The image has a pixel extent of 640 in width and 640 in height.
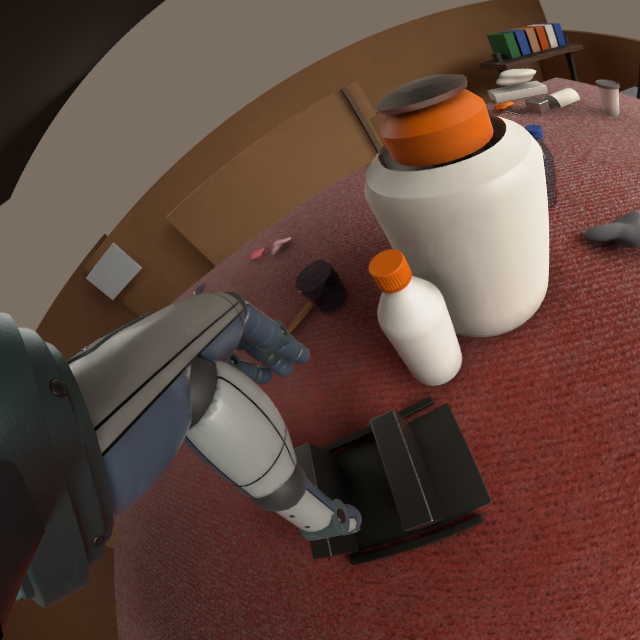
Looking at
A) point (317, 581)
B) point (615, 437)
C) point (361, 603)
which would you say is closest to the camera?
point (615, 437)

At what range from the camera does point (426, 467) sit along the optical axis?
0.929ft

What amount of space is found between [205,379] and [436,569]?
0.306 metres

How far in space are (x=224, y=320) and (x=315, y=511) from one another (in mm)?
79

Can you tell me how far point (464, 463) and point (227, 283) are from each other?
737 mm

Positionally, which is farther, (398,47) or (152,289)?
(152,289)

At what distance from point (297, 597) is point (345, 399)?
278mm

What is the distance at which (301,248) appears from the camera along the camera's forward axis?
0.697m

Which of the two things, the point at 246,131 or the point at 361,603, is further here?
the point at 246,131

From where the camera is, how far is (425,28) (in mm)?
1135

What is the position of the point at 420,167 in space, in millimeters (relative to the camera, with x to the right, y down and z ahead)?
(137, -208, 353)

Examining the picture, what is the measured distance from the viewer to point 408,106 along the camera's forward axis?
189 millimetres

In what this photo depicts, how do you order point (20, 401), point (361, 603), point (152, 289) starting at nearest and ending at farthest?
point (20, 401) < point (361, 603) < point (152, 289)

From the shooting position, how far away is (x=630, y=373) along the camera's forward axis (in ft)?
0.633

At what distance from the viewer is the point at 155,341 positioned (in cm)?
6.9

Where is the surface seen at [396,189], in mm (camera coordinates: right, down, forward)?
(67, -114, 237)

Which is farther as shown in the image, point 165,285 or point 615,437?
point 165,285

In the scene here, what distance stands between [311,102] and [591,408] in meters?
1.894

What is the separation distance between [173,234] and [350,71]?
158.5 centimetres

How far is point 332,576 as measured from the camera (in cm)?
25.1

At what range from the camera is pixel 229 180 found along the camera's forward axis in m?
1.441

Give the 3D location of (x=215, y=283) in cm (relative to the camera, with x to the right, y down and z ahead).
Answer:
(-32.0, -11.2, 86.6)

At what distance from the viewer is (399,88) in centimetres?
21.7
